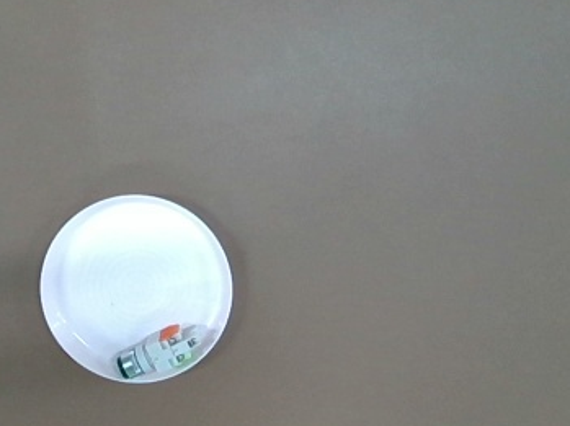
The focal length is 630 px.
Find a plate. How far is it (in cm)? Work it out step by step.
Position in the image: (136, 265)
Edges: (41, 288), (231, 288)
Size in the image = 231 - 41 = 190 px
True size ~ 18.3 cm
Depth = focal length * true size / size in the image = 630 * 18.3 / 190 = 60.7 cm
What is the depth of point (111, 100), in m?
0.60
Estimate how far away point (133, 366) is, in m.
0.61
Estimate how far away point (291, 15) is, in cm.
59.0
